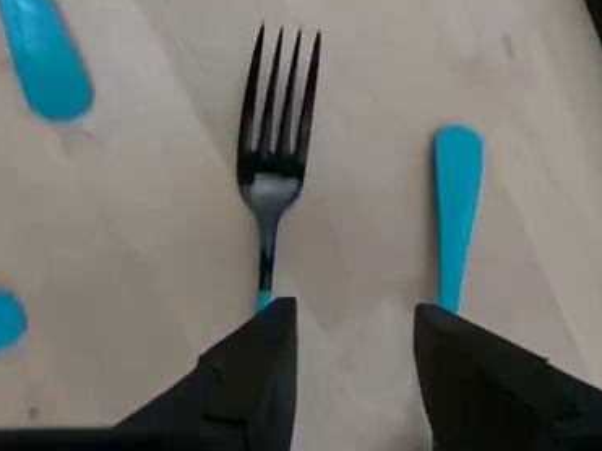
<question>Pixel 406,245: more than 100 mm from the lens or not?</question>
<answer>Yes.</answer>
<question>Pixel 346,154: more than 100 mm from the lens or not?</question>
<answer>Yes.</answer>
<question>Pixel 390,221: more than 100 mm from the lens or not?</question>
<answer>Yes.</answer>
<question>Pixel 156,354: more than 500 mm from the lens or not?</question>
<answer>No.</answer>
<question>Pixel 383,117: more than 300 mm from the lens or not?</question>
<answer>No.</answer>
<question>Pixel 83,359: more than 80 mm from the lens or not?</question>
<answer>Yes.</answer>
